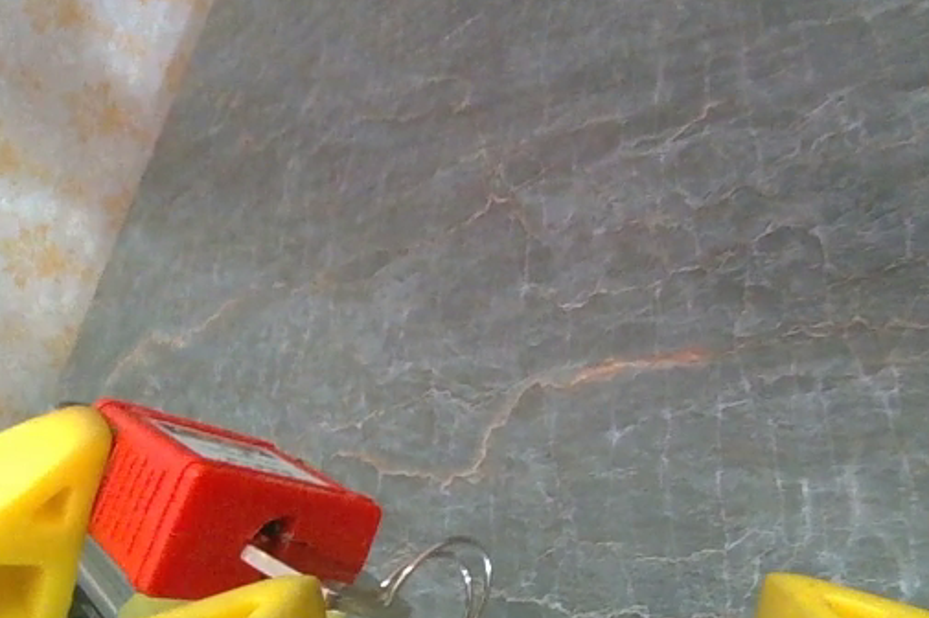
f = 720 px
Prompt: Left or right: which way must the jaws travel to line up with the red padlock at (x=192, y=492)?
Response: left

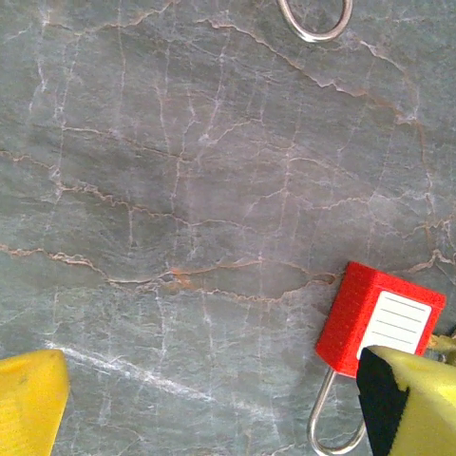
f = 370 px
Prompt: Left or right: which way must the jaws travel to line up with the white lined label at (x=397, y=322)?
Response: right

